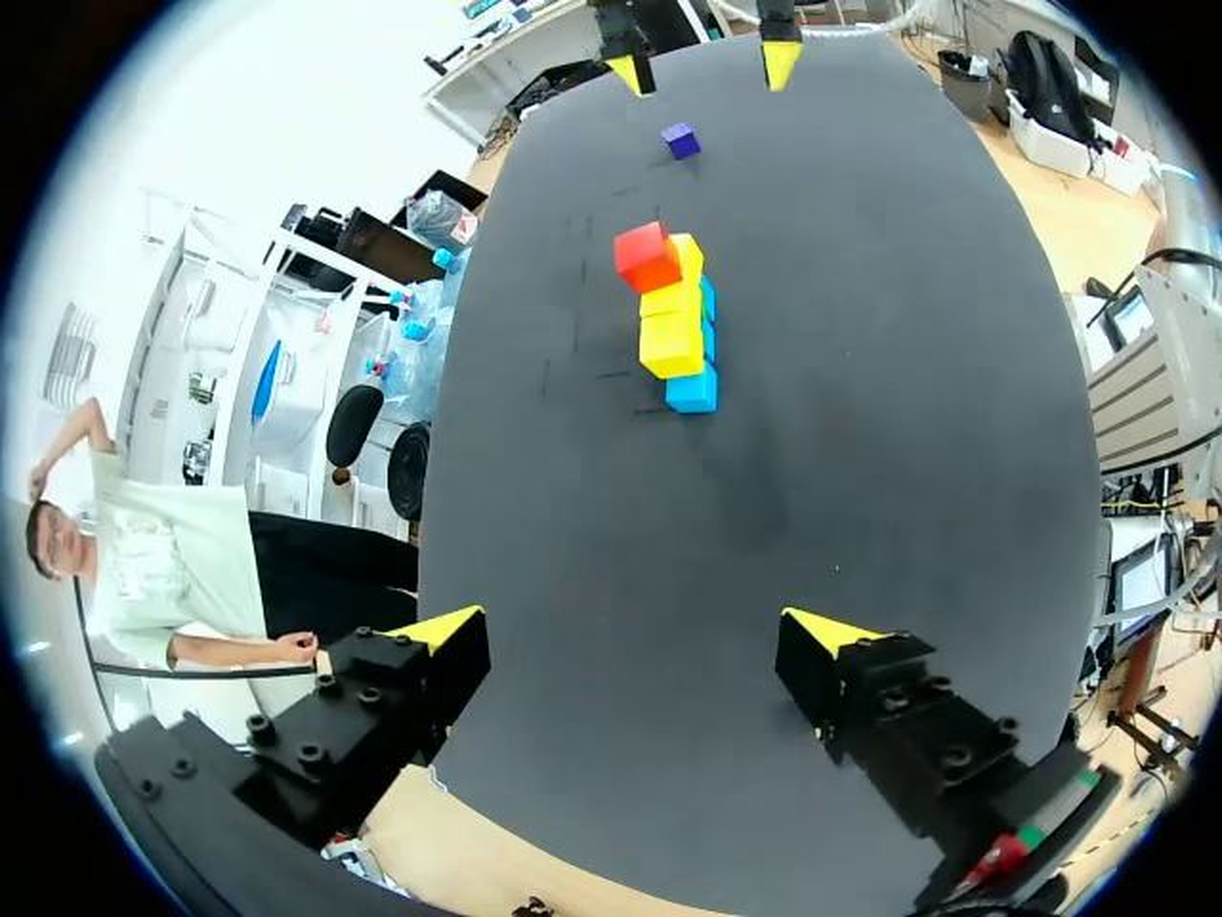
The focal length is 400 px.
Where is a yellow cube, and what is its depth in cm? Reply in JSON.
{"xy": [673, 342], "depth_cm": 22.3}
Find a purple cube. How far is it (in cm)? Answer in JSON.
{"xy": [680, 138], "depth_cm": 32.3}
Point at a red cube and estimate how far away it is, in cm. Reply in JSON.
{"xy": [646, 258], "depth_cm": 20.4}
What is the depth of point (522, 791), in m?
0.324
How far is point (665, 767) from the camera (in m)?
0.266
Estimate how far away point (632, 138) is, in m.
0.394
